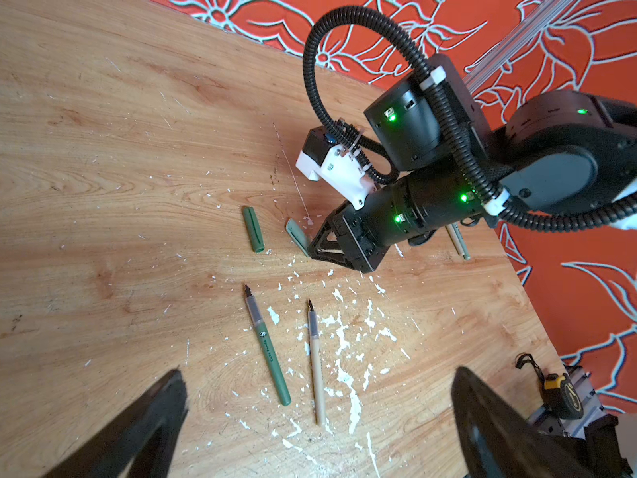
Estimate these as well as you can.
The picture puts point (610, 241) at a depth of 58.1 cm.
The distance of point (349, 395) from point (481, 173) is about 26.6 cm.
The camera sees point (150, 400) at a depth of 7.8 cm.
For point (284, 225) versus point (349, 395), closer to the camera is point (349, 395).
